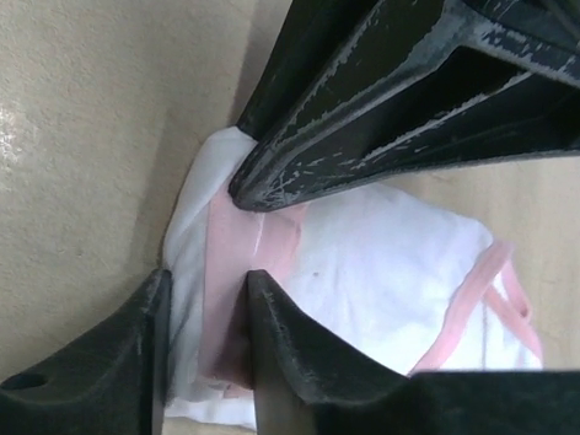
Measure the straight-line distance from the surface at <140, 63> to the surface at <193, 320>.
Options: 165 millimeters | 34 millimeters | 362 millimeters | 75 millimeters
75 millimeters
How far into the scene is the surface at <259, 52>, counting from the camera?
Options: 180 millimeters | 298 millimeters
180 millimeters
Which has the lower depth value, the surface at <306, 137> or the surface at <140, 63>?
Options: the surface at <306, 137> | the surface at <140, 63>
the surface at <306, 137>
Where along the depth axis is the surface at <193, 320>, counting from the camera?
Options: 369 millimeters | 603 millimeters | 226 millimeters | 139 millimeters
139 millimeters
